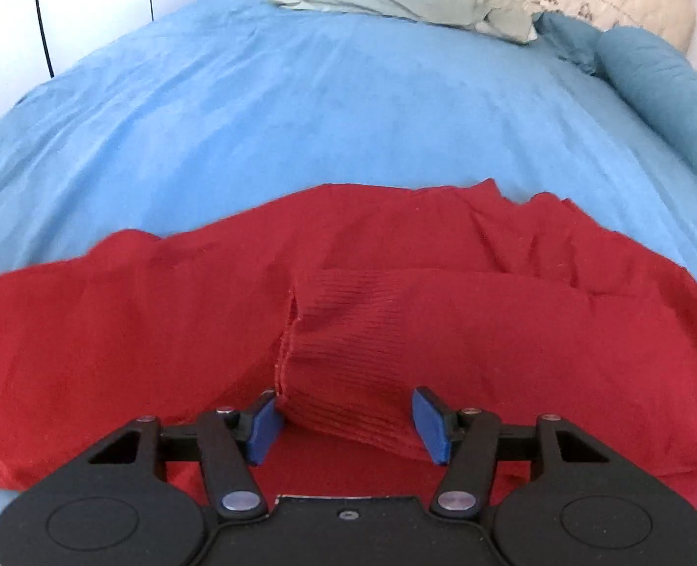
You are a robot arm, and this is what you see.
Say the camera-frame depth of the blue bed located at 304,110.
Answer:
I'd say 31.0 cm.
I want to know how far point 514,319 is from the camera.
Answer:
16.6 cm or so.
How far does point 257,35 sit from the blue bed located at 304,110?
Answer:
About 32.2 cm apart.
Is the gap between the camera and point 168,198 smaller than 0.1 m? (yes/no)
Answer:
No.
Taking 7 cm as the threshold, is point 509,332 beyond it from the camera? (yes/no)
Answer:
Yes.
